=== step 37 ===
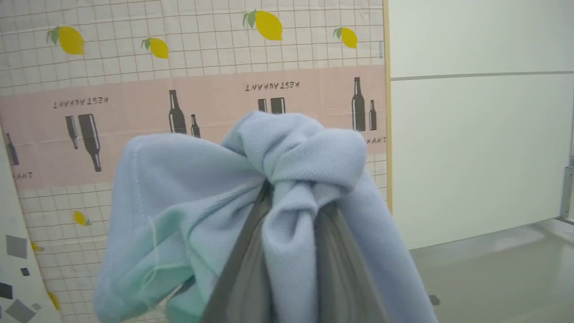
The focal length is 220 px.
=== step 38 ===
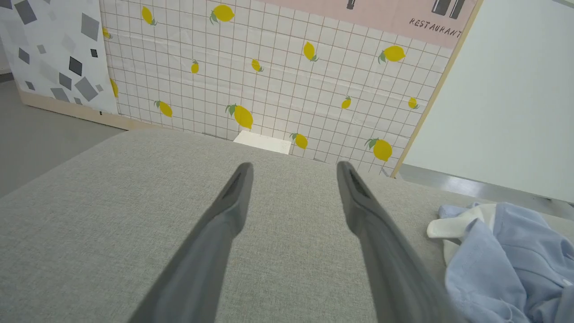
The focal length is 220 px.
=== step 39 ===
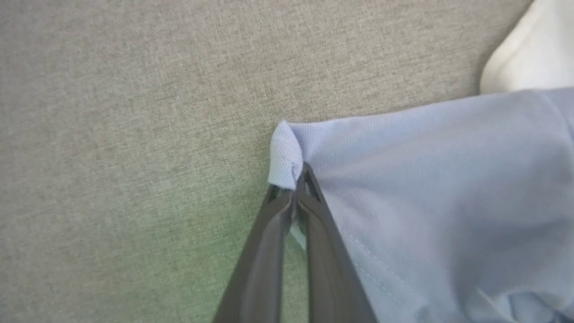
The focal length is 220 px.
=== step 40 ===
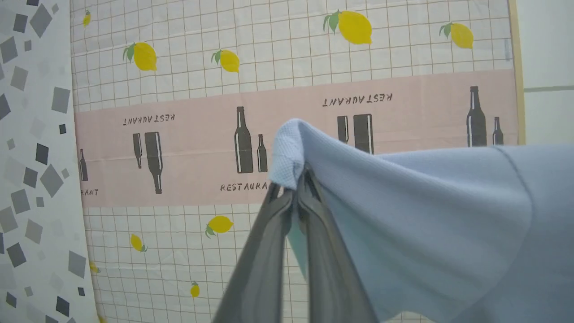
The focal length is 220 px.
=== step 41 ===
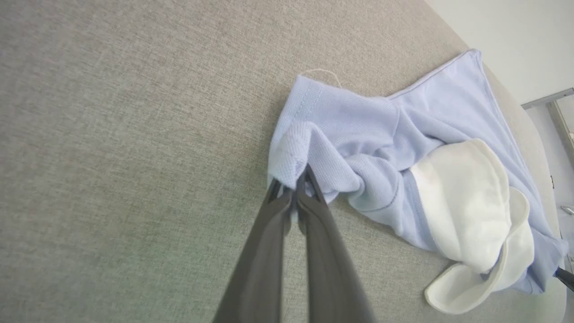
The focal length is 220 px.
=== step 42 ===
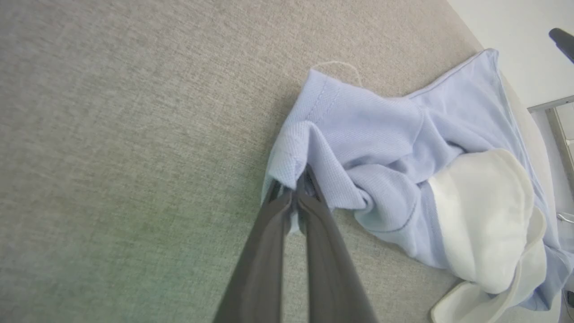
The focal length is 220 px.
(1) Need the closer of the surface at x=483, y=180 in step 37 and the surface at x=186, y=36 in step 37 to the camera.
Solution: The surface at x=186, y=36 in step 37 is the nearer one.
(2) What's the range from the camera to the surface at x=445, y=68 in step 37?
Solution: Looks like 0.908 metres.
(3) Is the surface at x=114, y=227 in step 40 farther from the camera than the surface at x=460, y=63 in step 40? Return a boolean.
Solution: True
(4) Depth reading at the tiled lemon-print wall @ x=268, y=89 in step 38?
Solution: That's 0.855 metres.
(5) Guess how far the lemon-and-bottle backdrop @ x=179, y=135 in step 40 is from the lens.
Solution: Looks like 0.582 metres.
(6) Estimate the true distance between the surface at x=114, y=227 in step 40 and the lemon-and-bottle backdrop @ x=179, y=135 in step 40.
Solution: Just about 0.349 metres.
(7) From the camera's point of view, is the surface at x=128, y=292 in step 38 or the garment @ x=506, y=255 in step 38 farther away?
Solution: The garment @ x=506, y=255 in step 38, by depth.
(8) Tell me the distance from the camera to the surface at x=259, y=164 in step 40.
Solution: Around 0.566 metres.
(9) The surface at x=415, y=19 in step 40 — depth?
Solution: Roughly 0.497 metres from the viewpoint.
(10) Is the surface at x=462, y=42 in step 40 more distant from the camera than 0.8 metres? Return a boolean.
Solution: False
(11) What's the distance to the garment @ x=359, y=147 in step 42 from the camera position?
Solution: 0.138 metres from the camera.
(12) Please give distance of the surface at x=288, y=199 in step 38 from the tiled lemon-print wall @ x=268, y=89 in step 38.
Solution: ~0.648 metres
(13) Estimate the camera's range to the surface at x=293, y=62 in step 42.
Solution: That's 0.135 metres.
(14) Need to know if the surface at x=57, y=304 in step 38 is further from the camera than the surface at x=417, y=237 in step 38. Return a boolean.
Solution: False
